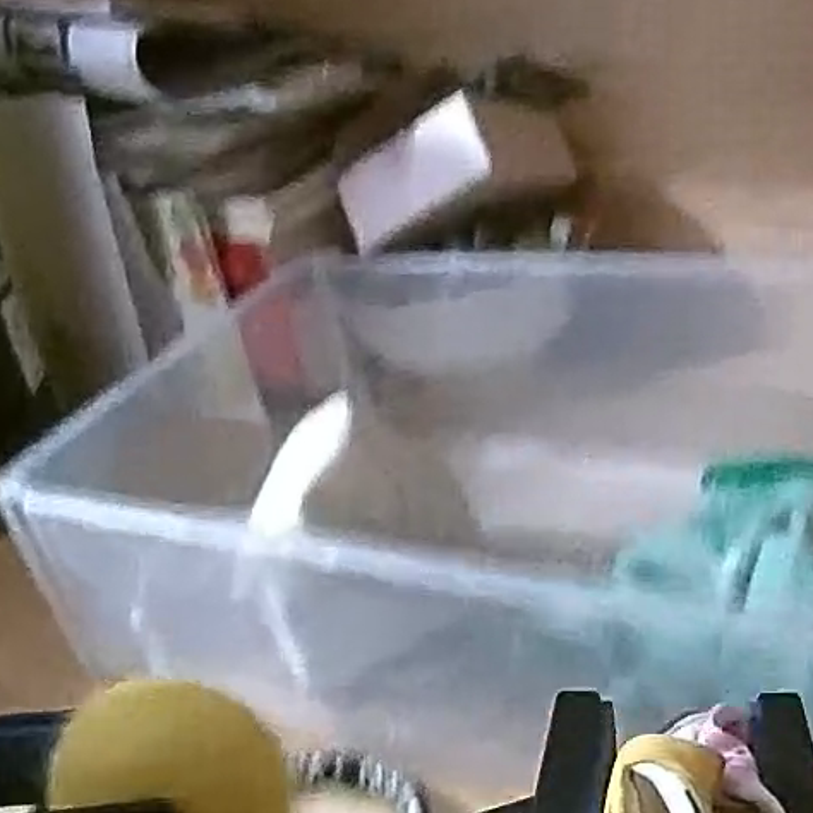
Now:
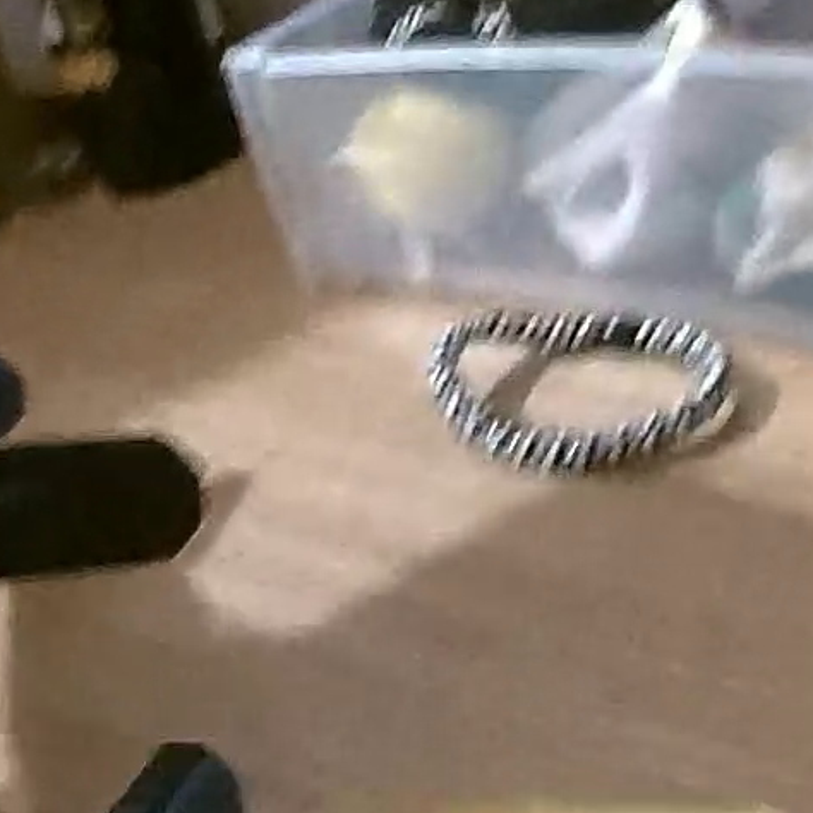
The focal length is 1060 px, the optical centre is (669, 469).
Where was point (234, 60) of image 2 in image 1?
[0, 485]
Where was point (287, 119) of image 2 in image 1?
[50, 544]
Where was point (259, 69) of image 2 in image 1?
[19, 499]
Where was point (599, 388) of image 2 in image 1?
out of view
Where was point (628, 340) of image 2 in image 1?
[352, 778]
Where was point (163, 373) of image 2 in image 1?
out of view
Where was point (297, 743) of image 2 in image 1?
out of view
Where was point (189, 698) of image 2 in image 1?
out of view
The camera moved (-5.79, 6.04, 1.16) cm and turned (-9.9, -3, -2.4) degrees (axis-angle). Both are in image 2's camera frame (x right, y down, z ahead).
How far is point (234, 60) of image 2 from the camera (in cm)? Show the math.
Match in image 1: (0, 485)
Lens distortion: too large to triangulate
Estimated depth ≈ 24.7 cm
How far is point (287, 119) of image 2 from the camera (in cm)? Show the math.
Match in image 1: (50, 544)
Lens distortion: too large to triangulate
Estimated depth ≈ 25.4 cm
